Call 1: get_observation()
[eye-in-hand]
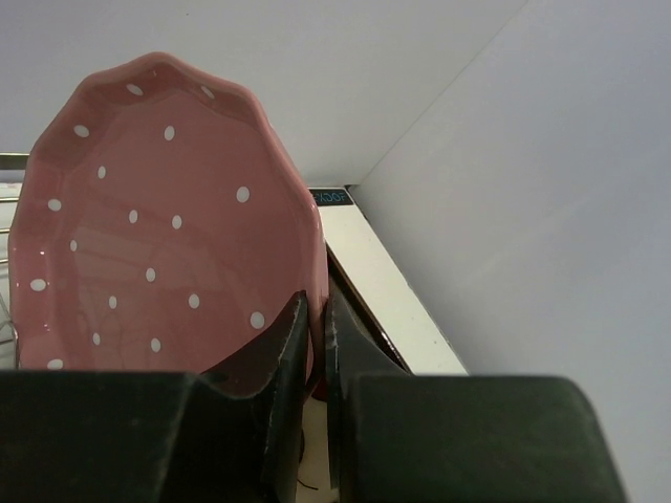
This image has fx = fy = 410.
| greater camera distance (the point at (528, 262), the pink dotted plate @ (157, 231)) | the point at (528, 262) |
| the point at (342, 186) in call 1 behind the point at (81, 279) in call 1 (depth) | 49.6 cm |
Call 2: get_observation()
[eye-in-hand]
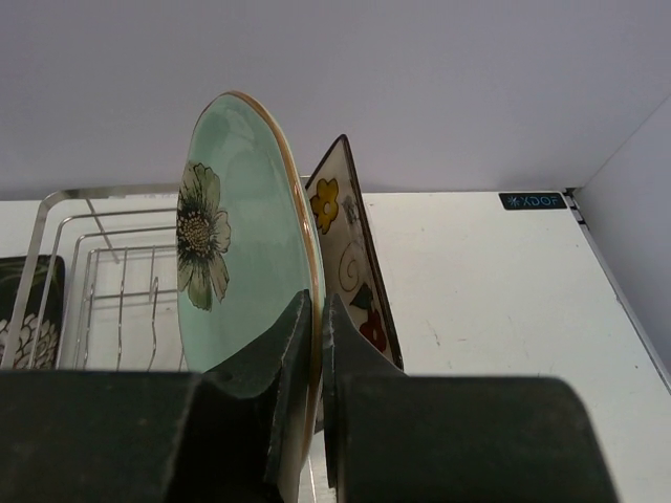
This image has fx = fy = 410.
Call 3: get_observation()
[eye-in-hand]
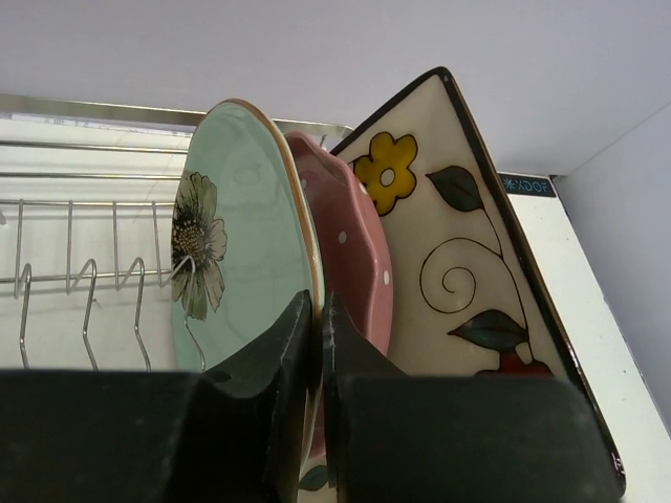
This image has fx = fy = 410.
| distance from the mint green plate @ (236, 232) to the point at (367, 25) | 22.9 cm |
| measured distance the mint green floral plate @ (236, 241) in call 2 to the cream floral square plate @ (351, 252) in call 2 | 11.1 cm |
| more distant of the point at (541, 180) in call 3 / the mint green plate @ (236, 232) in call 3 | the point at (541, 180) in call 3 |
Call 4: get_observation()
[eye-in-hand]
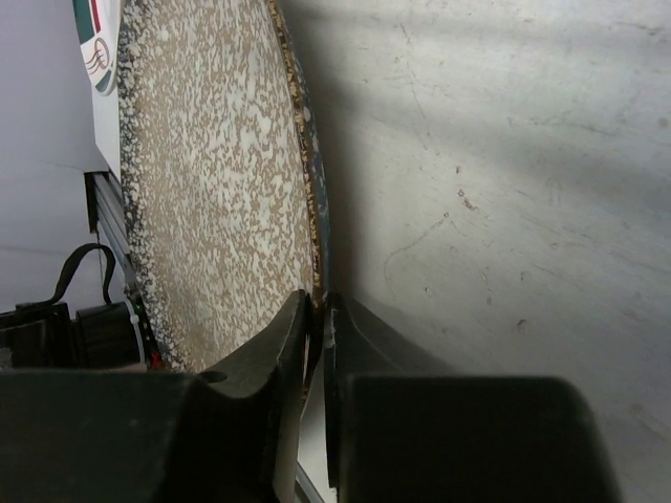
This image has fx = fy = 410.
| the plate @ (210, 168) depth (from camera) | 21.2 cm |
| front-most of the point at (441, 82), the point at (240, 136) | the point at (441, 82) |
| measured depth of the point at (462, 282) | 10.8 cm |
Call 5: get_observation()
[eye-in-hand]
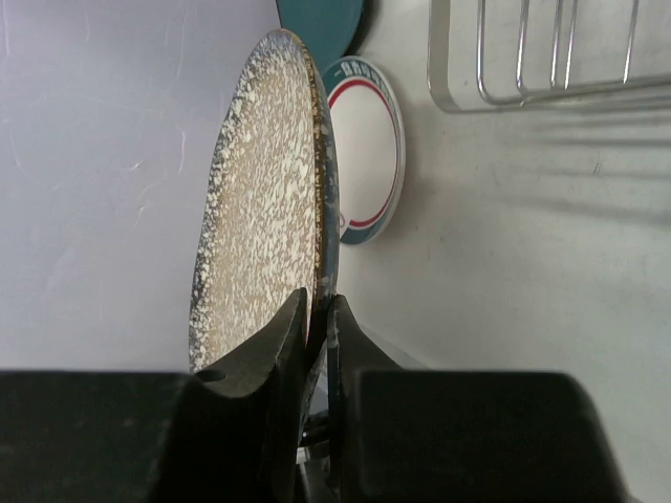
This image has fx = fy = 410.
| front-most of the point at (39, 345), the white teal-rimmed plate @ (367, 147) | the white teal-rimmed plate @ (367, 147) |
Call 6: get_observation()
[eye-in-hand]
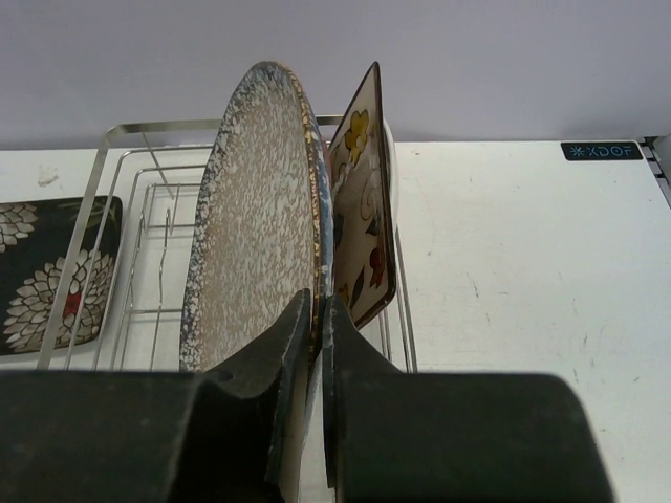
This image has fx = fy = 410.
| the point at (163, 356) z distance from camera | 44.3 cm |
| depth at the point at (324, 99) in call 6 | 52.7 cm |
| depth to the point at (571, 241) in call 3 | 57.3 cm |
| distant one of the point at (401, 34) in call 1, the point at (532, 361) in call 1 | the point at (532, 361) in call 1 |
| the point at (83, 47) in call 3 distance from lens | 31.6 cm |
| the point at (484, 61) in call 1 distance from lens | 56.6 cm |
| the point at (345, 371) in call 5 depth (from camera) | 8.0 cm |
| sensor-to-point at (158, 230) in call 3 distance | 35.5 cm |
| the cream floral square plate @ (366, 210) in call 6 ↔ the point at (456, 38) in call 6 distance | 27.7 cm |
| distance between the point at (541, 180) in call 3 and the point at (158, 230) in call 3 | 53.3 cm |
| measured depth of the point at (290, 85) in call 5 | 19.6 cm |
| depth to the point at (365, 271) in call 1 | 58.7 cm |
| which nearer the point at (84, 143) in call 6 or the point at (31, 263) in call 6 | the point at (31, 263) in call 6 |
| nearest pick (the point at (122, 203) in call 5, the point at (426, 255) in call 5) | the point at (426, 255) in call 5 |
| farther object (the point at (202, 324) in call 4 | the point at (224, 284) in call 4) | the point at (202, 324) in call 4 |
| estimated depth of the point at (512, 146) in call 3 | 54.1 cm |
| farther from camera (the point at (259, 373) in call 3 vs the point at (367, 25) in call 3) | the point at (367, 25) in call 3 |
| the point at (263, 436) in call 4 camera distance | 6.7 cm |
